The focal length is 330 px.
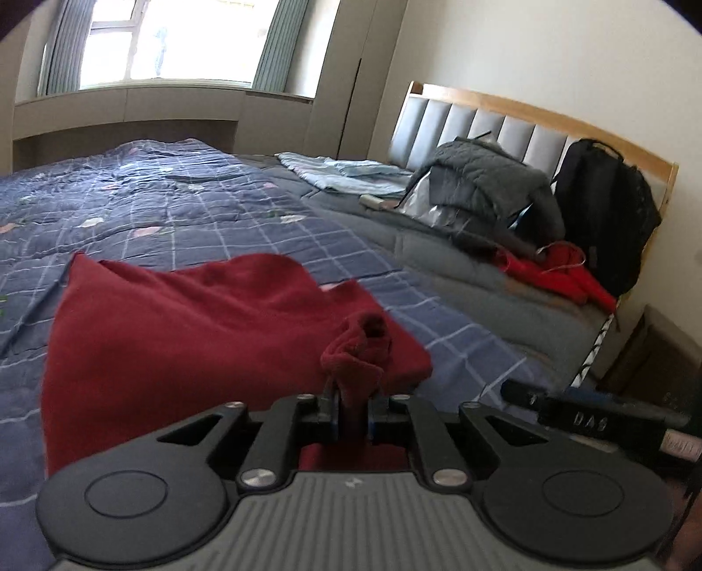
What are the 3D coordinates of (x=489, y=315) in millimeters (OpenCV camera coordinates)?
(202, 15, 469)

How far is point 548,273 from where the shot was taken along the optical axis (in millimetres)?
674

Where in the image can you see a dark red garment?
(184, 325)

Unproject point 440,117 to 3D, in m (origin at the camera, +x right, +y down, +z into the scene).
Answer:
(0.438, -0.983, 1.469)

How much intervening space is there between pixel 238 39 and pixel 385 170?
1718 millimetres

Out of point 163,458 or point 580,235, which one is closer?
point 163,458

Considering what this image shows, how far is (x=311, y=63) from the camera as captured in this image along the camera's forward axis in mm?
1727

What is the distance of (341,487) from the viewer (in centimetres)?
5.8

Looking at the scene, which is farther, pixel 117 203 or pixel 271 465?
pixel 117 203

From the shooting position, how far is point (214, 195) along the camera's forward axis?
582 millimetres

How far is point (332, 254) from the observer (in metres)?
0.453

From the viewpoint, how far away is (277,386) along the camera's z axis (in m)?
0.172

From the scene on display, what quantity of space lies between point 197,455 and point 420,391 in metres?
0.200

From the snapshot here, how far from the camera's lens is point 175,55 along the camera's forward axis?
146.0cm

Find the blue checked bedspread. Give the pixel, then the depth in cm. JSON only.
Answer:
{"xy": [175, 211], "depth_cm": 48.4}

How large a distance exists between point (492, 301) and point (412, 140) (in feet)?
4.681

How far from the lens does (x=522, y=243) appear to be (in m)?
0.723

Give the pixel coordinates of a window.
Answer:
(184, 39)

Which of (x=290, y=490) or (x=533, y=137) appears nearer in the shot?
(x=290, y=490)

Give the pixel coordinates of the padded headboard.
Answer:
[482, 128]

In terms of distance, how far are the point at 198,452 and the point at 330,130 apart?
227.1 centimetres
